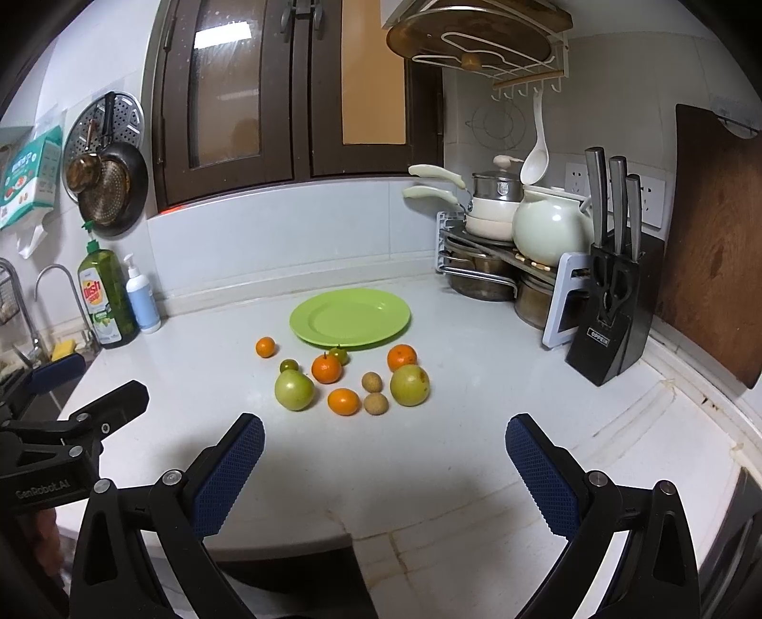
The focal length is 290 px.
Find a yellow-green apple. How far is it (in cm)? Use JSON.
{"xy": [410, 386], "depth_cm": 33.4}
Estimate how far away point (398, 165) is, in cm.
68.1
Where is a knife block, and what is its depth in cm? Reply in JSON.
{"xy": [612, 310], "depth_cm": 31.6}
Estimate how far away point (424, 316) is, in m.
0.560
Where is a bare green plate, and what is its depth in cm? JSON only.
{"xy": [350, 318], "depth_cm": 54.5}
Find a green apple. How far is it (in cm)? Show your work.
Position in the image: (294, 391)
Edge pixels: (277, 377), (310, 404)
Size in the image = sqrt((310 - 277)^2 + (404 - 377)^2) = 43 px
Physical size: about 5.1 cm
Depth = focal length * physical size / size in the image = 290 * 5.1 / 43 = 34.4 cm
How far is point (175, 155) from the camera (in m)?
0.479
